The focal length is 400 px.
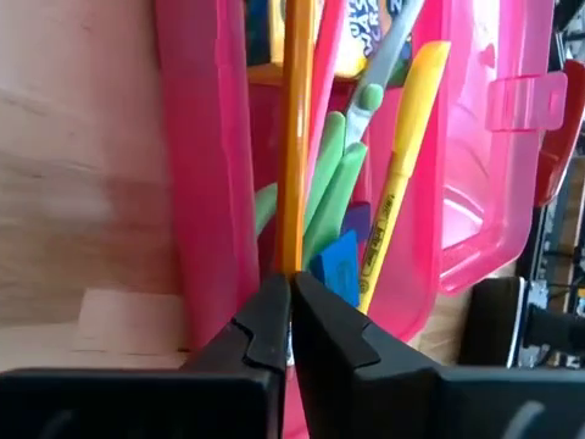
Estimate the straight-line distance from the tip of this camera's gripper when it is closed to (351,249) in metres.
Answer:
0.04

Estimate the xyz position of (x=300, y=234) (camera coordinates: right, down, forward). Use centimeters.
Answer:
(0.2, 0.4, 10.4)

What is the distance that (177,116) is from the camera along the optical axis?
0.11 meters

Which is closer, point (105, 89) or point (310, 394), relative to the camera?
point (310, 394)

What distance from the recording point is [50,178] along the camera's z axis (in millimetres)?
98

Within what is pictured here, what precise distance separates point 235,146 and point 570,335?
23.43 inches

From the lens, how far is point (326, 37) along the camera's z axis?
0.12 m

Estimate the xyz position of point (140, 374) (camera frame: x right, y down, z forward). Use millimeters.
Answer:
(-14, 14, 34)

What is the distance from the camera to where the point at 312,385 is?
0.08m

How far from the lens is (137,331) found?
125 millimetres

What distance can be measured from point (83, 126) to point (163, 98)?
2.8 centimetres

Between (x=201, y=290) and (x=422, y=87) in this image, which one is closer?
(x=201, y=290)

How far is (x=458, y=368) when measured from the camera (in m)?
0.04

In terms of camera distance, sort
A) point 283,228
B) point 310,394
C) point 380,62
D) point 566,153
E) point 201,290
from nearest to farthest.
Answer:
point 310,394 < point 283,228 < point 201,290 < point 380,62 < point 566,153

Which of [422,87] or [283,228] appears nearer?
[283,228]

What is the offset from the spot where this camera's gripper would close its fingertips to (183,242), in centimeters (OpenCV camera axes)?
(-3.6, -1.3, 1.5)

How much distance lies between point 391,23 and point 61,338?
16.1 centimetres

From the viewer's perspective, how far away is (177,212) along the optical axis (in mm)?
125

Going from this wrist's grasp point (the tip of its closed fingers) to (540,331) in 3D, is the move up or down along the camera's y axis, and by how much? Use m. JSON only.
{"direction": "down", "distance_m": 0.130}

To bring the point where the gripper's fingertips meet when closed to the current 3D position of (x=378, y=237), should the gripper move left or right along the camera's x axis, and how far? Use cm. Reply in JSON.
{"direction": "right", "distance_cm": 3.3}

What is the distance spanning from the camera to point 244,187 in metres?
0.10

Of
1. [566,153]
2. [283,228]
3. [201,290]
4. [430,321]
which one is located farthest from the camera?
[566,153]

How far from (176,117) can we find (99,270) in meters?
0.05

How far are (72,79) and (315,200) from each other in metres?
0.08

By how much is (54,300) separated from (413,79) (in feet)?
0.50

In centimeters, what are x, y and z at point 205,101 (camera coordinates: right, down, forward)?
(-2.3, -3.1, 10.3)

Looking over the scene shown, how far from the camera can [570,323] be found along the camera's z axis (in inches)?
21.16
